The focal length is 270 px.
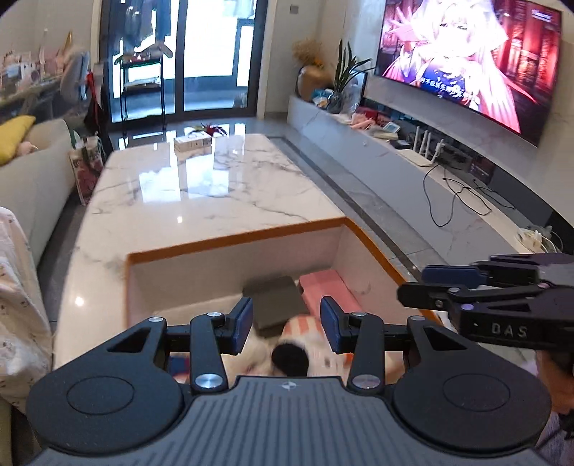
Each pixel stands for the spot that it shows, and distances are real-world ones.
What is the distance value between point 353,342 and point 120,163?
0.862m

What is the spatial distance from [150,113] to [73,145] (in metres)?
1.289

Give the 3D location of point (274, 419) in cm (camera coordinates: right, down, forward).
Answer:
(-0.3, 3.7, 4.6)

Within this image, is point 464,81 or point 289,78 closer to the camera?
point 464,81

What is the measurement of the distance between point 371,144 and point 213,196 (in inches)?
48.65

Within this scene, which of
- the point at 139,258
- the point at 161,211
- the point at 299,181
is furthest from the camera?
the point at 299,181

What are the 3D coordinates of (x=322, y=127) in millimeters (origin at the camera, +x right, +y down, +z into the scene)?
(277, -894, 1999)

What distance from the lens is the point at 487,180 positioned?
1.159 meters

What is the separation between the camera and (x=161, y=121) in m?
2.181

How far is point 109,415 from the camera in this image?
0.128ft

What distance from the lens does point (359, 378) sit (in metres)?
0.062

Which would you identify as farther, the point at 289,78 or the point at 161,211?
the point at 289,78

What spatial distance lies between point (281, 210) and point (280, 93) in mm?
2473

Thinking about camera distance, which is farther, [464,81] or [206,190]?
[464,81]

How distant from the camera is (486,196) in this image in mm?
1094

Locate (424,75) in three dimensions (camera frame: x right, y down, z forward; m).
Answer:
(0.752, -0.903, 1.133)

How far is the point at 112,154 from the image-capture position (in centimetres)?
75.3

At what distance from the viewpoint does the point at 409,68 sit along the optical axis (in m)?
1.212

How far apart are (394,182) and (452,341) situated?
146.5 centimetres

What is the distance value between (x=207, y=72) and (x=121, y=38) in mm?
1054

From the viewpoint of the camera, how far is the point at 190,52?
6.807 feet

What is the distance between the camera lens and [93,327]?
29.5 centimetres

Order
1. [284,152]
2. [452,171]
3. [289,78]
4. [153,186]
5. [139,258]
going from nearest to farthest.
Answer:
[139,258] → [153,186] → [452,171] → [284,152] → [289,78]
